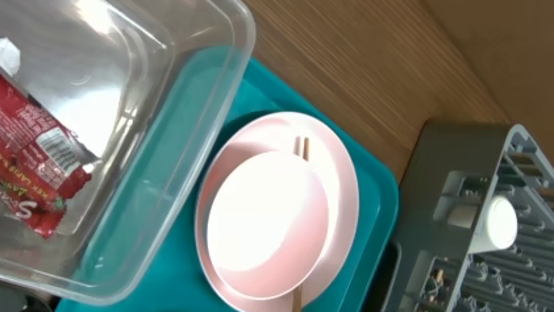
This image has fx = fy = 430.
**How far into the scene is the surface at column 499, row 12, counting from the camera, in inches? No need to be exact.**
19

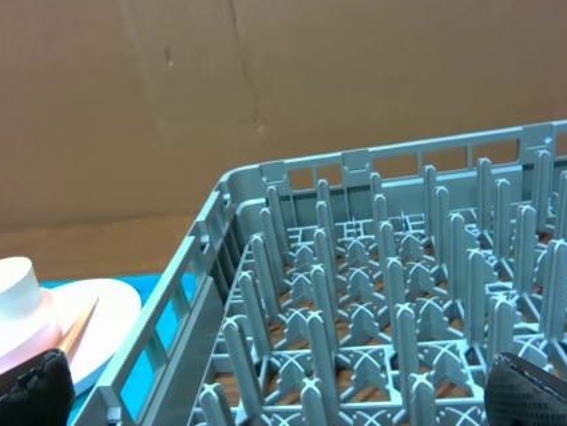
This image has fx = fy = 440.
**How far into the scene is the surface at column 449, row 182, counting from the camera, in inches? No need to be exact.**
19

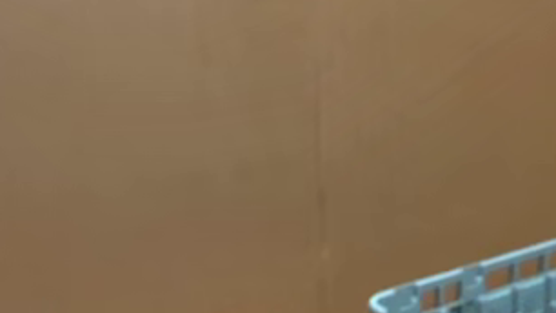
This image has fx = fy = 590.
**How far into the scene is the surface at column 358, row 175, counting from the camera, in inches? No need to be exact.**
29

